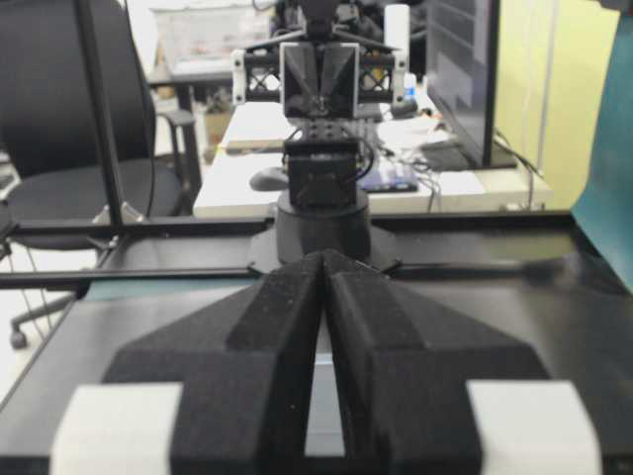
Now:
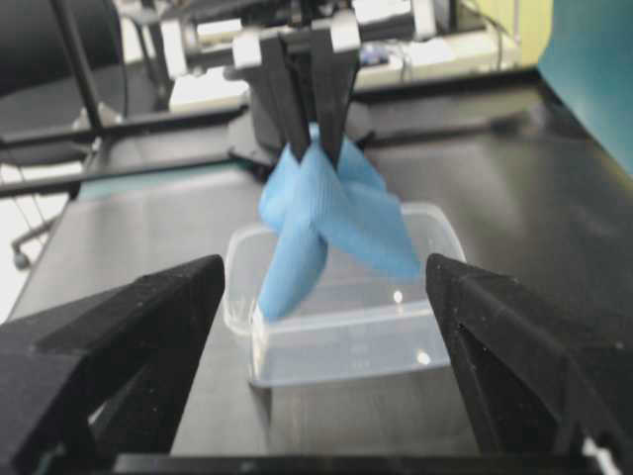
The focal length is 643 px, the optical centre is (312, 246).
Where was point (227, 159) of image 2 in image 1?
[246, 274]
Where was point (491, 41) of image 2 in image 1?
[521, 179]
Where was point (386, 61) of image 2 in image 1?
[415, 188]
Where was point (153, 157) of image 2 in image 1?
[170, 263]
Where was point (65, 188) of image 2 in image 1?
[73, 286]
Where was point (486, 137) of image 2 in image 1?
[518, 281]
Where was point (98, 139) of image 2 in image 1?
[116, 236]
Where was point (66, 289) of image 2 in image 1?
[56, 399]
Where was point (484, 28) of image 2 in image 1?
[515, 166]
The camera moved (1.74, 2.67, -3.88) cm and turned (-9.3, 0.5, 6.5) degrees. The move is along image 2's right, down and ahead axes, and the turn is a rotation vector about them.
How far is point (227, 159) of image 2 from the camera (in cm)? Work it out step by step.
In image 1: (246, 274)
Lens distortion: small
Without the rotation = (246, 274) rotated by (9.3, -0.5, -6.5) degrees = (238, 177)
Disparity in y = 177 - 159 = 18 px
Pixels from centre = 177 - 246 = -69 px
Depth = (focal length * move down - pixels from centre * move ahead) / disparity = (643 * 2.67 - (-69) * (-3.88)) / 18 = (1716.81 - 267.72) / 18 = 1449.09 / 18 = 80.5 cm
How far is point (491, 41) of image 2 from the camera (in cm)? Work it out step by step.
In image 1: (521, 179)
Lens distortion: small
Without the rotation = (521, 179) rotated by (9.3, -0.5, -6.5) degrees = (507, 47)
Disparity in x = 507 - 491 = 16 px
Pixels from centre = 507 - 312 = 195 px
Depth = (focal length * move right - pixels from centre * move ahead) / disparity = (643 * 1.74 - 195 * (-3.88)) / 16 = (1118.82 - (-756.6)) / 16 = 1875.42 / 16 = 117.2 cm
